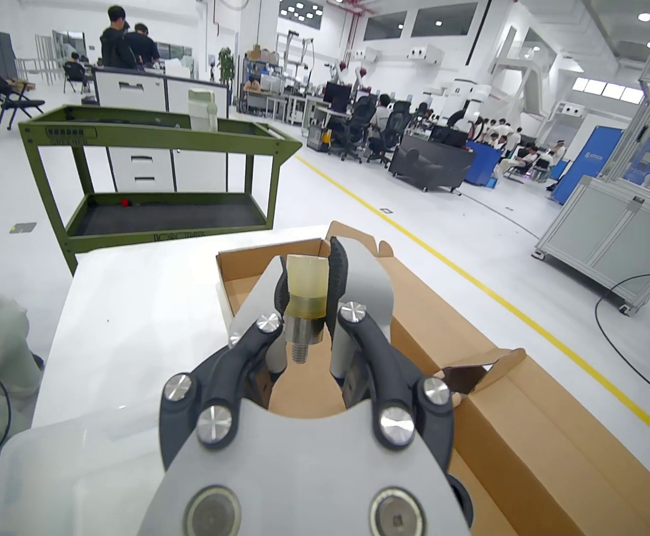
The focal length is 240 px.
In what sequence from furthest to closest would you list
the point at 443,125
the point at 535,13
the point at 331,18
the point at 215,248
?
the point at 331,18, the point at 535,13, the point at 443,125, the point at 215,248

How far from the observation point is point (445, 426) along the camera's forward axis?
61 millimetres

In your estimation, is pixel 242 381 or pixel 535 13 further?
pixel 535 13

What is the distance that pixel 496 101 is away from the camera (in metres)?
4.837

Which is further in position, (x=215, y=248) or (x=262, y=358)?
(x=215, y=248)

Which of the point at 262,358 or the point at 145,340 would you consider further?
the point at 145,340

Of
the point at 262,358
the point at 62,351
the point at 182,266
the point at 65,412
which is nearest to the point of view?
the point at 262,358

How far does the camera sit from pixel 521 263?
2.179 m

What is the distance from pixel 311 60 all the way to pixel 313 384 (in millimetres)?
7669

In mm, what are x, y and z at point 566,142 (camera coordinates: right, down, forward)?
(5788, -2685, 5152)

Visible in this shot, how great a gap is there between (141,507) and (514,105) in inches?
289.95

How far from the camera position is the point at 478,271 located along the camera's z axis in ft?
6.139

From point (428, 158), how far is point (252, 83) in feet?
14.798

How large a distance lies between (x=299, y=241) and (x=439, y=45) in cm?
709.1

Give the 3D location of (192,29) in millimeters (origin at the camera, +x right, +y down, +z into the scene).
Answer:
(-2951, -5379, 5346)

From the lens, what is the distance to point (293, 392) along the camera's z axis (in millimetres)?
315

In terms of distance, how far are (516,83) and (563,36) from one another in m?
1.226

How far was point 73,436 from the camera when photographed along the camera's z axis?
0.192 m

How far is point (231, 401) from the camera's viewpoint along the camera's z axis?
0.202 ft

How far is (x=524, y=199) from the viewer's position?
15.024 ft

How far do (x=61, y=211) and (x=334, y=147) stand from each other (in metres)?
3.995

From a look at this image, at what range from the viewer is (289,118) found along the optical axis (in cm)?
582.0

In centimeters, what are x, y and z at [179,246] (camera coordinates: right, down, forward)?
(-30.4, -2.5, 53.0)
